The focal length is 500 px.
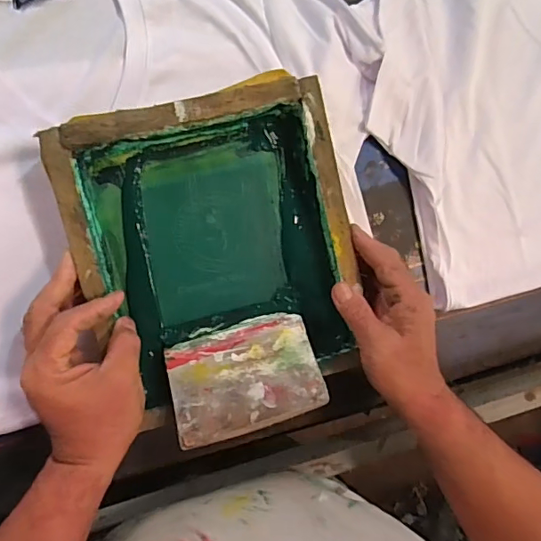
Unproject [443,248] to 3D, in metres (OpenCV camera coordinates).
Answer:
(0.178, -0.022, 0.512)

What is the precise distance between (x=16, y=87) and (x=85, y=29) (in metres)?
0.084

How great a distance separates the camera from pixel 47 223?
0.463 m

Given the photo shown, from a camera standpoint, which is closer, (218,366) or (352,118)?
(218,366)

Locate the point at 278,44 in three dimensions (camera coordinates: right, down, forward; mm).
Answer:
(7, -220, 485)

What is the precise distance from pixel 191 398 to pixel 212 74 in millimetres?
304

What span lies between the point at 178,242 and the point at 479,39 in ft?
1.233

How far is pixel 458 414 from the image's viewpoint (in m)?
0.411

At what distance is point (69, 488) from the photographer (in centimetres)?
36.9

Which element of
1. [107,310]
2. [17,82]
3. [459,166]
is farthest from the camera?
[459,166]

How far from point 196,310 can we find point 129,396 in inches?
4.27

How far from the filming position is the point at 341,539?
13.59 inches

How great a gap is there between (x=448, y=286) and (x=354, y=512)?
0.800ft

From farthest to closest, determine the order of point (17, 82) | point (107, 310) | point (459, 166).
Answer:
point (459, 166) > point (17, 82) > point (107, 310)

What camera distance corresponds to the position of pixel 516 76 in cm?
53.3

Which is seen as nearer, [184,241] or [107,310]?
[107,310]

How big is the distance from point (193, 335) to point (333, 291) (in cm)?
13.5

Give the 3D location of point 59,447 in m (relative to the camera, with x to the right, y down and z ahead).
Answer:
(-0.161, 0.134, 0.379)

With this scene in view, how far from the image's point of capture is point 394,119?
500mm

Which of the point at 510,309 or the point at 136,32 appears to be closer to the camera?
the point at 136,32

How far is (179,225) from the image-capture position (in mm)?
461

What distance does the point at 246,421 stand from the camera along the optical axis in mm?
403

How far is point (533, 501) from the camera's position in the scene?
388 millimetres
